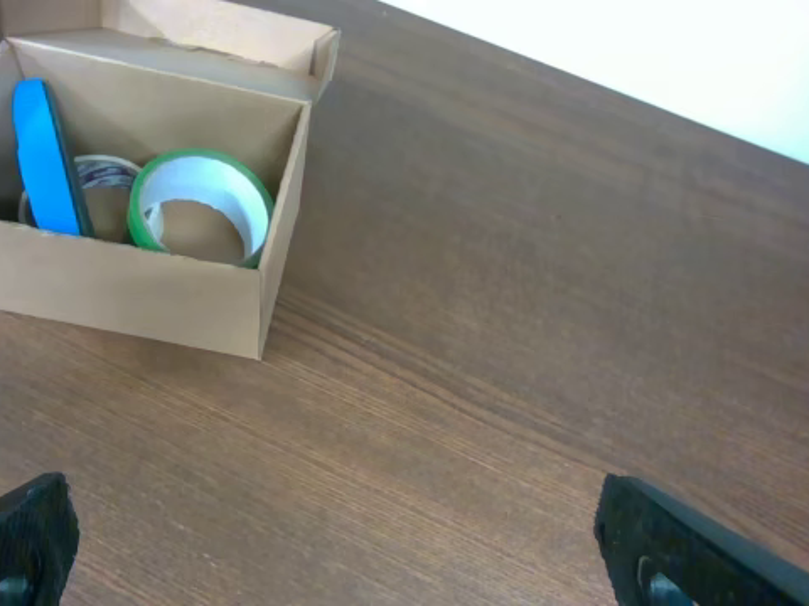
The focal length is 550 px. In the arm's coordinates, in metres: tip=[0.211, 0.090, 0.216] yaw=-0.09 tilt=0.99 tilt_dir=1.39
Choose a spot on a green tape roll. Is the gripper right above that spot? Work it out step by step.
Green tape roll: at (198, 175)
Going straight down, the gripper lands at: (276, 593)
Gap right in the image: about -0.073 m
Gap up in the image: about 0.237 m
Image right, in the arm's axes = (cos(yaw), sin(yaw)) = (cos(-0.09), sin(-0.09)) = (0.996, -0.090)
Image up, in the arm's axes = (-sin(yaw), cos(yaw)) = (0.090, 0.996)
Move = gap right * image right + gap up * image up = -0.073 * (0.996, -0.090) + 0.237 * (0.090, 0.996) = (-0.051, 0.243) m
Target = tip + move = (0.211, 0.090) + (-0.051, 0.243) = (0.160, 0.333) m
Length of the move = sqrt((-0.051)^2 + 0.243^2) = 0.248 m
Lined up (within 0.02 m)? 0.248 >= 0.02, so no
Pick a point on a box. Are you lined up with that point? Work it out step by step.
Box: at (174, 74)
Going straight down, the gripper lands at: (276, 593)
Gap right in the image: about -0.089 m
Gap up in the image: about 0.277 m
Image right, in the arm's axes = (cos(yaw), sin(yaw)) = (cos(-0.09), sin(-0.09)) = (0.996, -0.090)
Image up, in the arm's axes = (-sin(yaw), cos(yaw)) = (0.090, 0.996)
Move = gap right * image right + gap up * image up = -0.089 * (0.996, -0.090) + 0.277 * (0.090, 0.996) = (-0.064, 0.284) m
Target = tip + move = (0.211, 0.090) + (-0.064, 0.284) = (0.147, 0.374) m
Length of the move = sqrt((-0.064)^2 + 0.284^2) = 0.291 m
Lined up (within 0.02 m)? 0.291 >= 0.02, so no
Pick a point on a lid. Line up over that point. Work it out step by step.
Lid: at (275, 47)
Going straight down, the gripper lands at: (276, 593)
Gap right in the image: about -0.034 m
Gap up in the image: about 0.394 m
Image right, in the arm's axes = (cos(yaw), sin(yaw)) = (cos(-0.09), sin(-0.09)) = (0.996, -0.090)
Image up, in the arm's axes = (-sin(yaw), cos(yaw)) = (0.090, 0.996)
Move = gap right * image right + gap up * image up = -0.034 * (0.996, -0.090) + 0.394 * (0.090, 0.996) = (0.002, 0.395) m
Target = tip + move = (0.211, 0.090) + (0.002, 0.395) = (0.213, 0.485) m
Length of the move = sqrt(0.002^2 + 0.395^2) = 0.395 m
Lined up before moving (within 0.02 m)? 0.395 >= 0.02, so no
